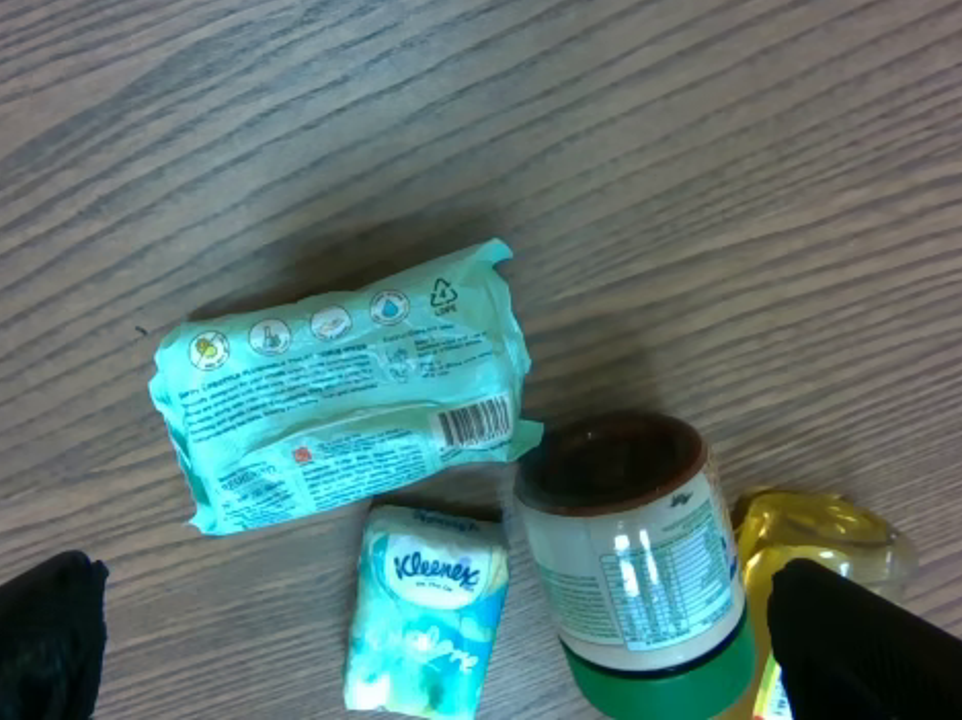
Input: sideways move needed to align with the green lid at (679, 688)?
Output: 7.0 cm to the right.
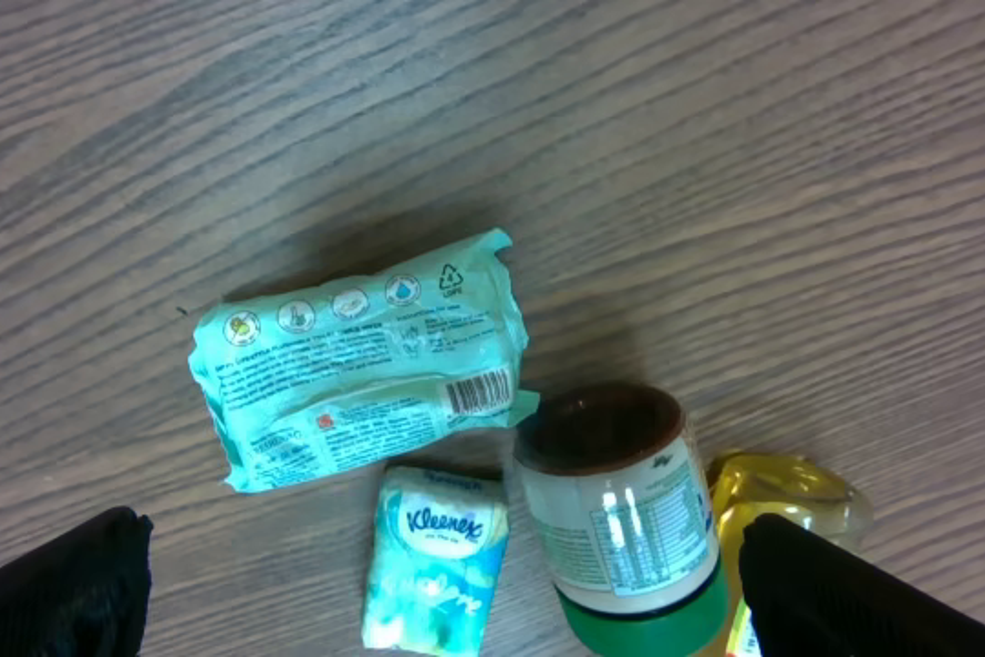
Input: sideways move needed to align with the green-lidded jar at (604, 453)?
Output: 4.9 cm to the right.
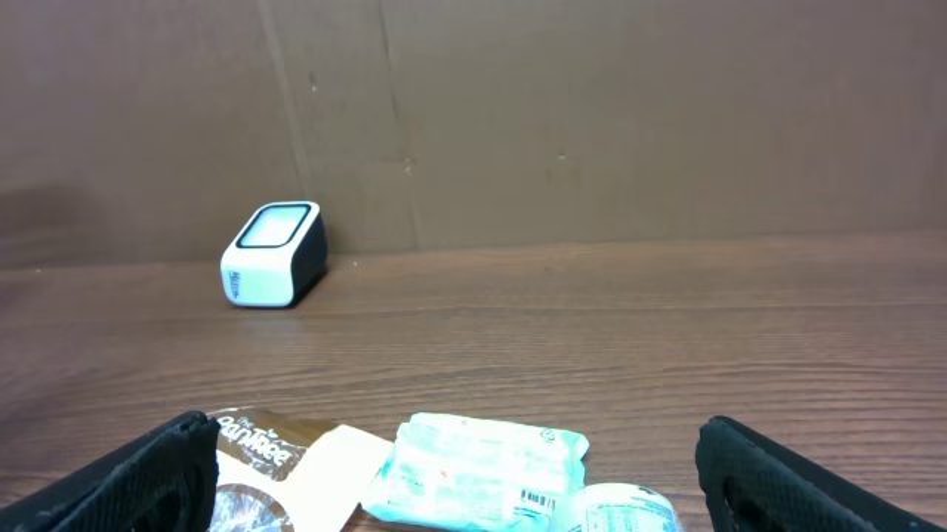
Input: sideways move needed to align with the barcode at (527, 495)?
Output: 3.2 cm to the right.
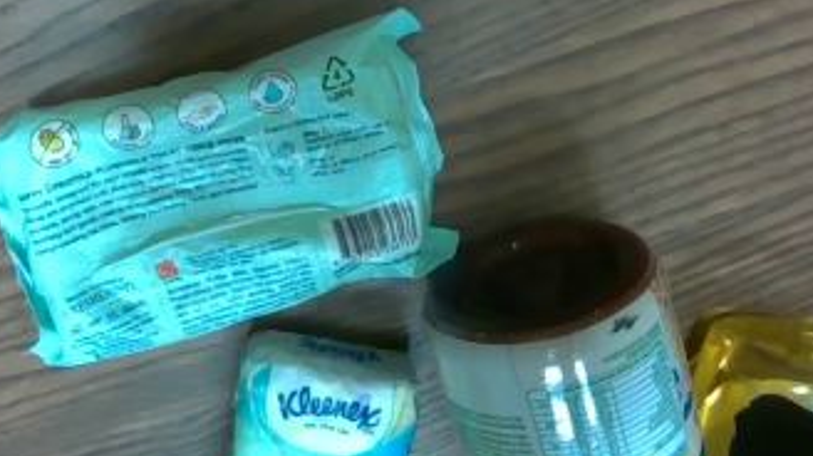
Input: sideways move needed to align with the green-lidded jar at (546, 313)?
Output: 4.9 cm to the right.
